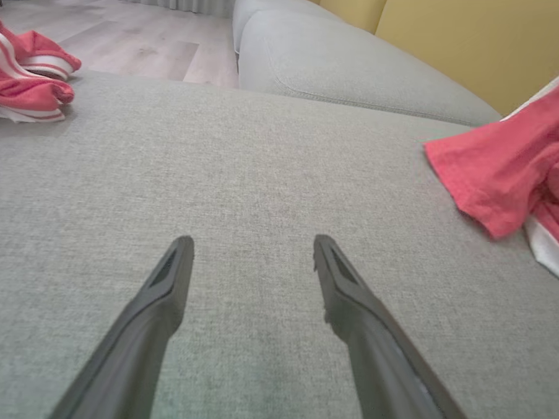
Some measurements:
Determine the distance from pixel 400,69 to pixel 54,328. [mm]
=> Around 809 mm
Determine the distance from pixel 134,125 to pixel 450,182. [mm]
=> Around 255 mm
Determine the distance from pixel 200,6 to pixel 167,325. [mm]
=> Around 3730 mm
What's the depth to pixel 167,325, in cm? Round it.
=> Around 8 cm
